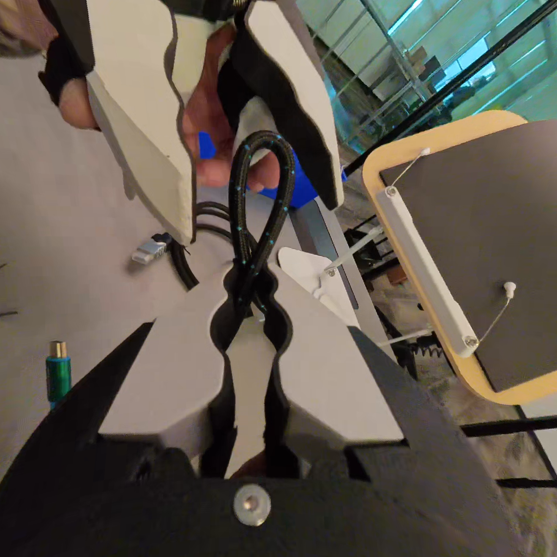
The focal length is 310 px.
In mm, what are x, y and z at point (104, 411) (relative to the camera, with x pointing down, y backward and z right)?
(30, -63, -39)

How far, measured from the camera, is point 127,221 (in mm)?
316

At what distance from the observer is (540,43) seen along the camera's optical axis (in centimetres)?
451.3

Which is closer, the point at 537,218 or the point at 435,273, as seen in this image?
the point at 435,273

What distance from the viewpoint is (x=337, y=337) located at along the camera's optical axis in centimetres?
9.0

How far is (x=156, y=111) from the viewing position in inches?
3.71

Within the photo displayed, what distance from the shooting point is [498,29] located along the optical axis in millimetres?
4899

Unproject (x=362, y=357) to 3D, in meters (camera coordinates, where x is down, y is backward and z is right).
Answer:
(0.022, -0.084, 0.022)

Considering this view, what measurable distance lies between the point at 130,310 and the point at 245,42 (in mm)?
228

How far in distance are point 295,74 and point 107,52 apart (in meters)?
0.07

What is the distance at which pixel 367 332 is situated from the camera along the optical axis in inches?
22.48

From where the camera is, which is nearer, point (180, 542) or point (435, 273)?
point (180, 542)

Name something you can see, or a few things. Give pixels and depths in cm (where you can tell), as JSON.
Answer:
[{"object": "green-sleeved plug", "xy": [58, 372], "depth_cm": 15.8}, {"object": "silver plug", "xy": [148, 250], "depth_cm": 29.3}, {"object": "cable", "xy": [261, 190]}]

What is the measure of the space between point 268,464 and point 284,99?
0.448 feet

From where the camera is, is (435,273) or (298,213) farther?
(298,213)

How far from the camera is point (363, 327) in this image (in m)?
0.57

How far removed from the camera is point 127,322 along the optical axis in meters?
0.27

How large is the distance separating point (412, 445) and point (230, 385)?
4.1 centimetres
